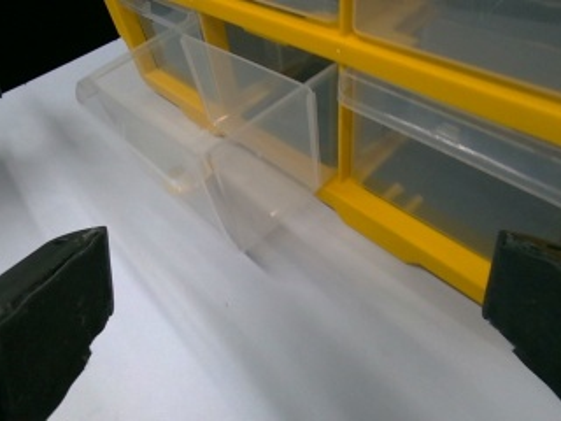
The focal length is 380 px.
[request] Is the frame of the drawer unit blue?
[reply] No, the frame of the drawer unit is yellow.
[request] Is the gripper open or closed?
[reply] It is open.
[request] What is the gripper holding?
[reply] The gripper isn't holding anything.
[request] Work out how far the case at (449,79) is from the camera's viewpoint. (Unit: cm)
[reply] ~14.7 cm
